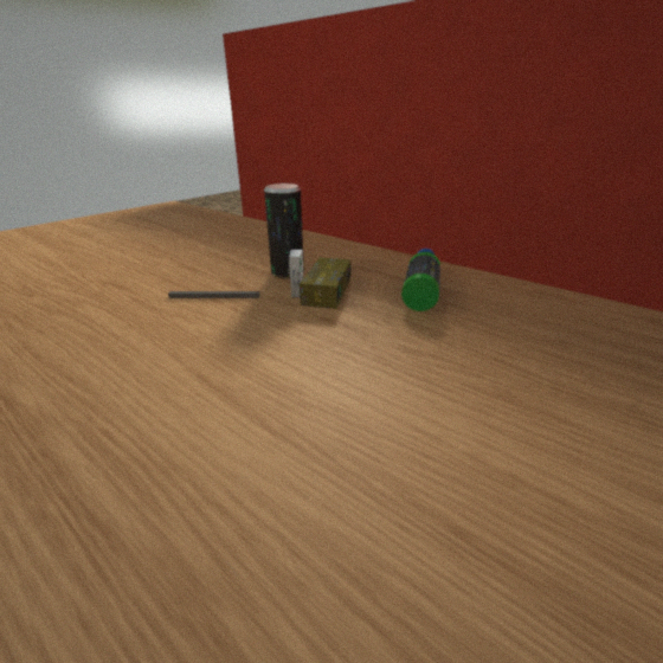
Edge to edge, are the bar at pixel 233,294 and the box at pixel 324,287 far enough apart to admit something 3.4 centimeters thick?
yep
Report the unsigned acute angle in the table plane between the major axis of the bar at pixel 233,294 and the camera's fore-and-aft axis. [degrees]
90
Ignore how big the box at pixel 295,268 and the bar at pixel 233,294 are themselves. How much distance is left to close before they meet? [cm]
4.6
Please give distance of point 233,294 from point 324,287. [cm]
13.4
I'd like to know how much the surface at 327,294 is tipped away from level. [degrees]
90
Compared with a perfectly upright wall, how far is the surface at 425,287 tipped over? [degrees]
1
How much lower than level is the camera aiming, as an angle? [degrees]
30
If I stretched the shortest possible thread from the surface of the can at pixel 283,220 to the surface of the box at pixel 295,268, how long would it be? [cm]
3.9
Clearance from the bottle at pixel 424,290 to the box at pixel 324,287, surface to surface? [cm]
8.2
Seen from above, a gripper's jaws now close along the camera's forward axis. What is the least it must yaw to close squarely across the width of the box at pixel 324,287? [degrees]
77
